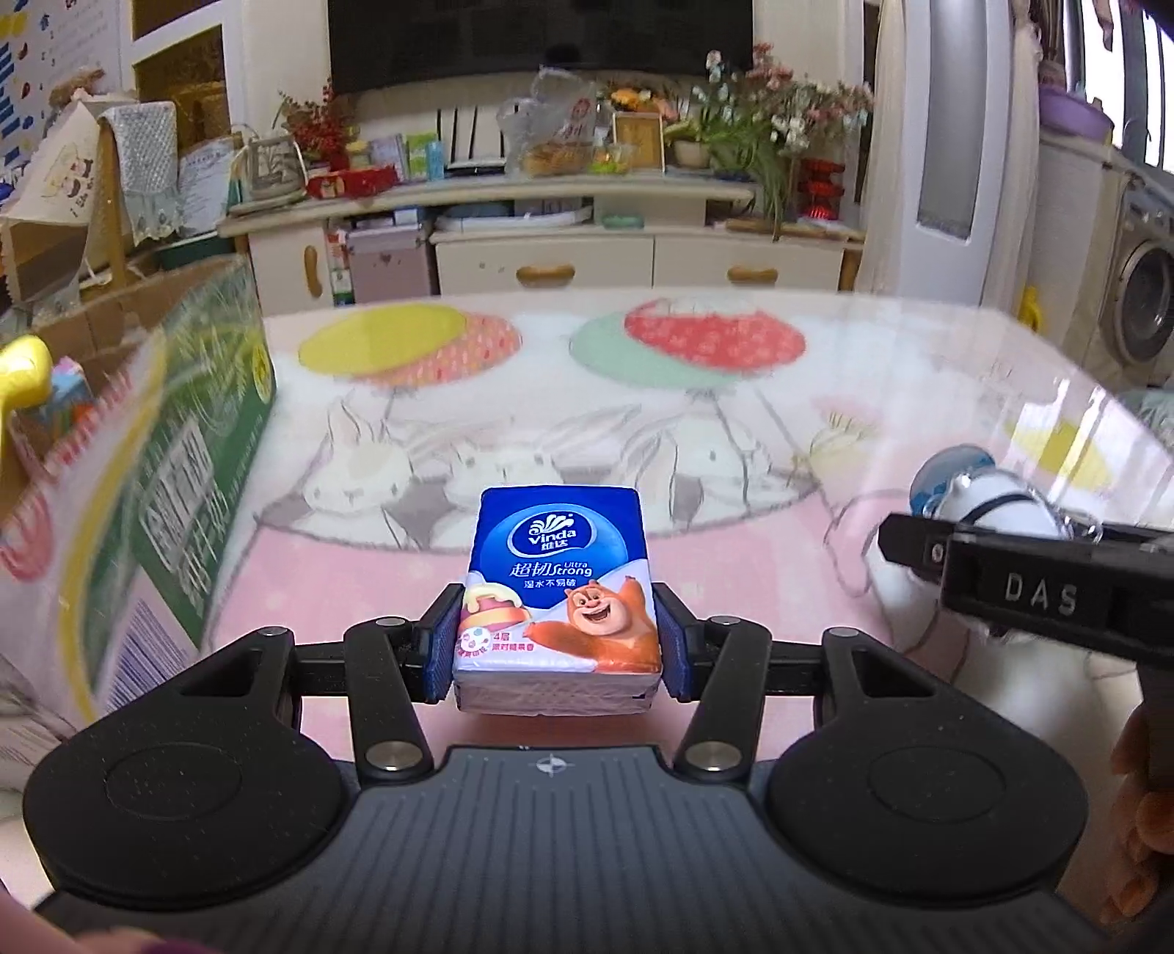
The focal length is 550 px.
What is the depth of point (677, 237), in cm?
110.0
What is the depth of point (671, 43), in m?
1.027
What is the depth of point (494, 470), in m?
0.240
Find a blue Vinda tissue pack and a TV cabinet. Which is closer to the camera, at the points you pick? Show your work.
Blue Vinda tissue pack: at (562, 588), depth ≈ 12.9 cm
TV cabinet: at (551, 250), depth ≈ 112.1 cm
Compare the depths: 12.9 < 112.1
Closer: blue Vinda tissue pack
